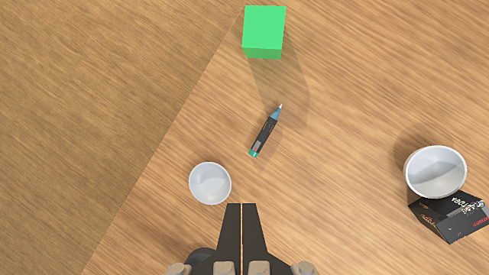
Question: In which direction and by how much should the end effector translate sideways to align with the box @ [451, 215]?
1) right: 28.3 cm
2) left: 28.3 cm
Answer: 1

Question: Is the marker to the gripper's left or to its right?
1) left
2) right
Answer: 2

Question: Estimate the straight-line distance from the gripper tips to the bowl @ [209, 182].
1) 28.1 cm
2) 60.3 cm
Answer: 1

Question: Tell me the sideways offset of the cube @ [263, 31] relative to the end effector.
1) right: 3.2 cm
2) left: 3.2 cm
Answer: 1

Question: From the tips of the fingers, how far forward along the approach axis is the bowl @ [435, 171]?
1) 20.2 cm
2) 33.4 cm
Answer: 1

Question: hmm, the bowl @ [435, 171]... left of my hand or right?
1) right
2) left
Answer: 1

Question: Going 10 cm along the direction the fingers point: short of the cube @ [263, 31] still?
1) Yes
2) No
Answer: 1

